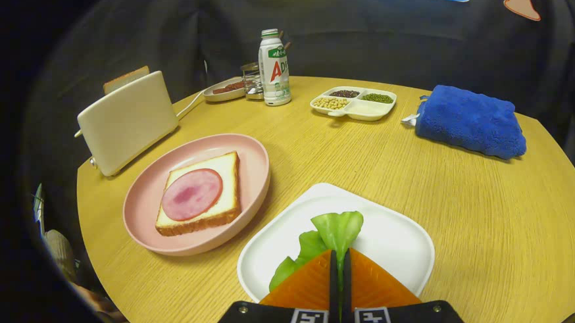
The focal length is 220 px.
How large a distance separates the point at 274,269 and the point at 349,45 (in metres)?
0.744

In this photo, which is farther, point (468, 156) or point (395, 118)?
point (395, 118)

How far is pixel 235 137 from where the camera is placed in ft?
1.069

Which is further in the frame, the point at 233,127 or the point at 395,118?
the point at 233,127

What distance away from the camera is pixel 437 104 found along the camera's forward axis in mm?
262

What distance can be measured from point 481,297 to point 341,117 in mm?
384

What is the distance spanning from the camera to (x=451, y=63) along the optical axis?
1.482 ft

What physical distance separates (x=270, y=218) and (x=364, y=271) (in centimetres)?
13.4

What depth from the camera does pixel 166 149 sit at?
0.414 metres

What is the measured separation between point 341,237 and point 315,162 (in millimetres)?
160

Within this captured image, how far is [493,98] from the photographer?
23.6 cm

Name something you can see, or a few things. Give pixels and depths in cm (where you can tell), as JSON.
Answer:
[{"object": "small jar", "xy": [252, 81], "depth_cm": 52.3}, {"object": "folded blue towel", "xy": [470, 120], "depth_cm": 22.8}, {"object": "leafy greens", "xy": [337, 229], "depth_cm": 14.6}, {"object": "white bottle", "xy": [274, 68], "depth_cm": 43.0}, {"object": "pink plate", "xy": [145, 199]}, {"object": "white tray", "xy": [402, 239], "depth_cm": 15.4}]

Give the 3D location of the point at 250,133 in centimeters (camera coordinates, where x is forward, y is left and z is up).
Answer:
(39.3, 7.0, 5.8)

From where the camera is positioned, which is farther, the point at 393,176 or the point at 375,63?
the point at 375,63

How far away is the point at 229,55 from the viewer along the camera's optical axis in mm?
899

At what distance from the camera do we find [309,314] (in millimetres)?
62

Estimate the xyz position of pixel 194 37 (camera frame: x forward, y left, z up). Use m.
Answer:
(0.891, 0.560, 0.747)

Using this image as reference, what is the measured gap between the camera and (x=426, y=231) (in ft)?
0.518
